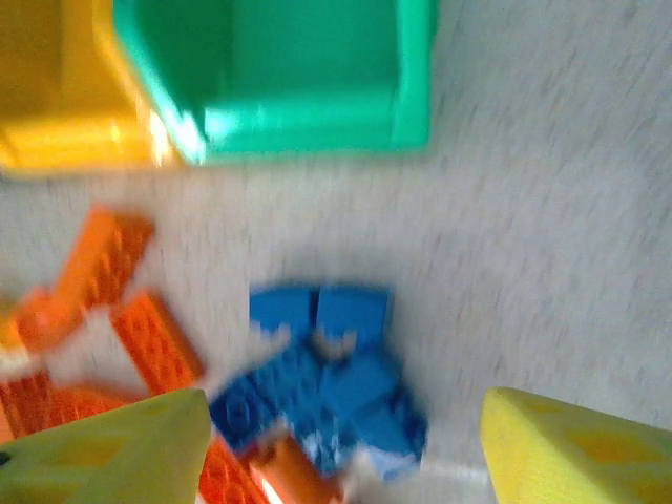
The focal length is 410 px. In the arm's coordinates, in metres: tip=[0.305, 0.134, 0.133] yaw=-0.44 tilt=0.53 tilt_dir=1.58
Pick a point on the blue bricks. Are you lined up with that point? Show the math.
Blue bricks: at (320, 383)
Going straight down, the gripper lands at: (402, 325)
Offset right in the image ≈ -0.037 m
Offset up in the image ≈ -0.026 m
Image right, in the arm's axes = (cos(yaw), sin(yaw)) = (cos(-0.44), sin(-0.44)) = (0.905, -0.426)
Image up, in the arm's axes = (-sin(yaw), cos(yaw)) = (0.426, 0.905)
Move = offset right × image right + offset up × image up = -0.037 × (0.905, -0.426) + (-0.026) × (0.426, 0.905) = (-0.045, -0.008) m
Goal = tip + move = (0.305, 0.134) + (-0.045, -0.008) = (0.260, 0.126) m
Distance to move = √((-0.045)² + (-0.008)²) = 0.046 m
Lined up (within 0.02 m)? 0.046 ≥ 0.02, so no
